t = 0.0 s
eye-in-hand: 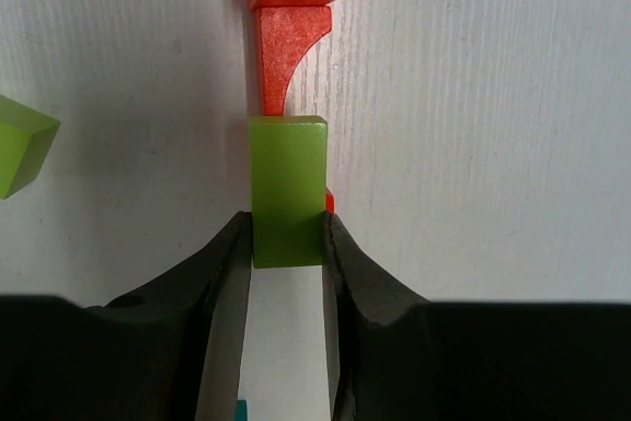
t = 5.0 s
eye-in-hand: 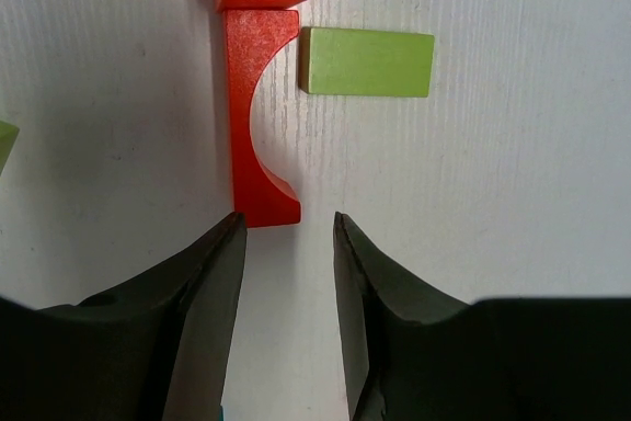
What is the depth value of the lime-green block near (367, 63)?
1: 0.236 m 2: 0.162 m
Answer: 2
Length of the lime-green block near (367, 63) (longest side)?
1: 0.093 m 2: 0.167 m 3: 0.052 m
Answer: 3
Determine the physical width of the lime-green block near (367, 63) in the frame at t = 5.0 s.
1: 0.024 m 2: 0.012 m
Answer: 1
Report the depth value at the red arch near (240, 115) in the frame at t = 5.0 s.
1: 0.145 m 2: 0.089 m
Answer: 1
